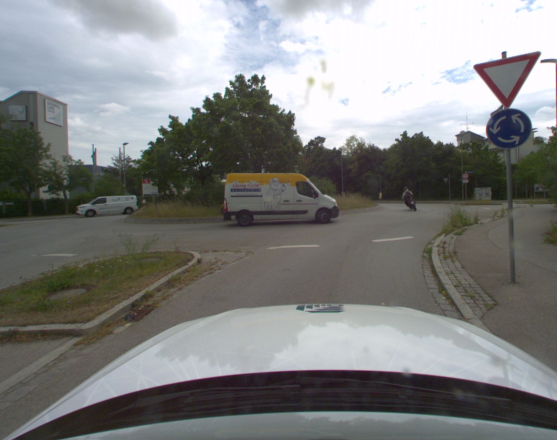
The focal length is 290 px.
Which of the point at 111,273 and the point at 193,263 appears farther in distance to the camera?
the point at 193,263

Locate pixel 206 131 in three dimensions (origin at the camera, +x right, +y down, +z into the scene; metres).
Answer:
(-5.06, -6.39, 21.45)

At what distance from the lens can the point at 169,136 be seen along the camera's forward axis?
22.6 meters

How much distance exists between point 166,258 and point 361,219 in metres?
10.3

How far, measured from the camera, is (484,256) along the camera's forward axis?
557cm

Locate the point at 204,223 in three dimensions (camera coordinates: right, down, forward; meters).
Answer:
(-3.78, 0.12, 15.98)

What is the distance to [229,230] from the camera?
1239 centimetres

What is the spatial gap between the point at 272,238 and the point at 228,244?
4.80 ft

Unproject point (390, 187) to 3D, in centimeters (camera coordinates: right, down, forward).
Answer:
(1639, -469, 4005)

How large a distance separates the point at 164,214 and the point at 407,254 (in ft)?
51.5

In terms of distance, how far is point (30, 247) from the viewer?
36.8ft

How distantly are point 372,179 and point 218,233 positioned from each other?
3548cm

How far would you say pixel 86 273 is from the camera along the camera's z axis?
19.8 feet

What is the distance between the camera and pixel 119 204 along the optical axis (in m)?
31.4

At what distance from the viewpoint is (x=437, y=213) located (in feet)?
53.9

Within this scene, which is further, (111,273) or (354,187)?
(354,187)

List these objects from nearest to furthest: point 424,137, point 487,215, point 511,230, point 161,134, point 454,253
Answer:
point 454,253
point 511,230
point 487,215
point 161,134
point 424,137

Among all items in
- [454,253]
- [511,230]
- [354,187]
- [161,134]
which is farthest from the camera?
[354,187]

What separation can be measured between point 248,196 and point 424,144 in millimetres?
32914

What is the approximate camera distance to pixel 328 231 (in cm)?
1110

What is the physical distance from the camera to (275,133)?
17879 millimetres

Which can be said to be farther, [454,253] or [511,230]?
[511,230]

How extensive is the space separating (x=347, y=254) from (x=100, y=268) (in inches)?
206
